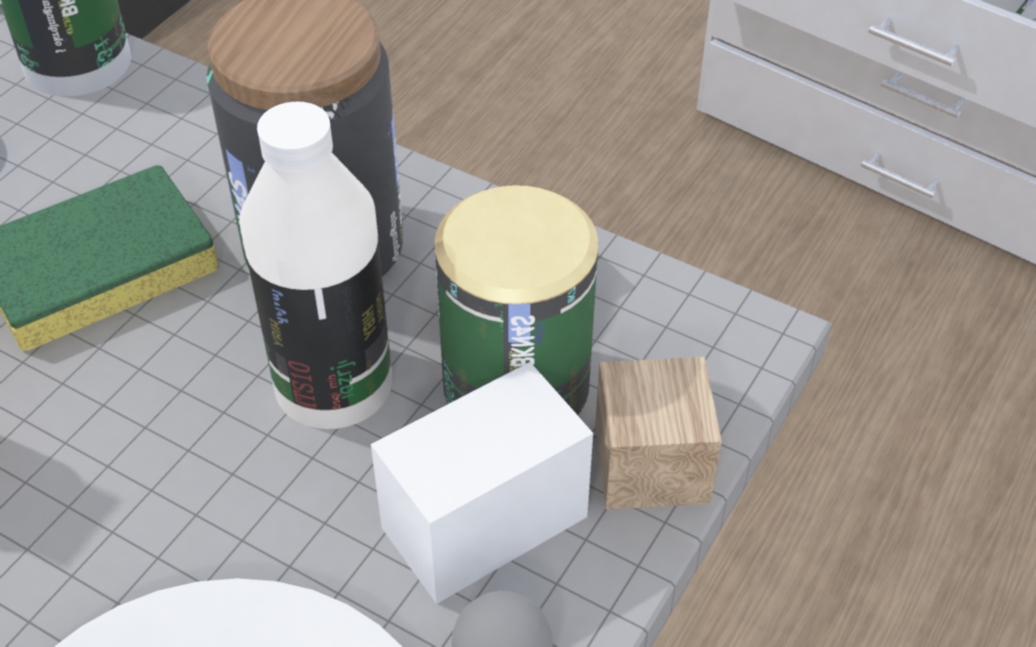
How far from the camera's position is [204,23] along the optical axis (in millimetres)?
2343

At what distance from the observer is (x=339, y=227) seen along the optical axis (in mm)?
604

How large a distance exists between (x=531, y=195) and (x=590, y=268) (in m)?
0.051

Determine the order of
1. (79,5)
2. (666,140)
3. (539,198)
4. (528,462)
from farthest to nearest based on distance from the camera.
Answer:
(666,140)
(79,5)
(539,198)
(528,462)

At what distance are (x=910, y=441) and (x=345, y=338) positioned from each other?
4.168 feet

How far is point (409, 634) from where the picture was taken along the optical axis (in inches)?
24.34

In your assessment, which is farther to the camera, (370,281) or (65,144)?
(65,144)

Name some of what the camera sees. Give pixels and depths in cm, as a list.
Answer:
- cube [656, 433]: 62.9 cm
- bottle [316, 274]: 61.1 cm

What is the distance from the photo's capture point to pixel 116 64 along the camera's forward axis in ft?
2.848

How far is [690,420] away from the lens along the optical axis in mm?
634

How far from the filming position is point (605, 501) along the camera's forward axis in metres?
0.663

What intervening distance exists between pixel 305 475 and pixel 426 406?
7.0 cm

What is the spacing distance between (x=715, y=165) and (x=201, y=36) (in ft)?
2.891

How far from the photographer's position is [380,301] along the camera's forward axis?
658mm

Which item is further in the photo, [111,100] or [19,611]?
[111,100]

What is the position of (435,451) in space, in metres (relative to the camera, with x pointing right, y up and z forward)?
(-0.036, -0.055, 0.603)

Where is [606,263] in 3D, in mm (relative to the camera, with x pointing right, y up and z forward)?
(49, 33, 769)

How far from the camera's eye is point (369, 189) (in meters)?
0.703
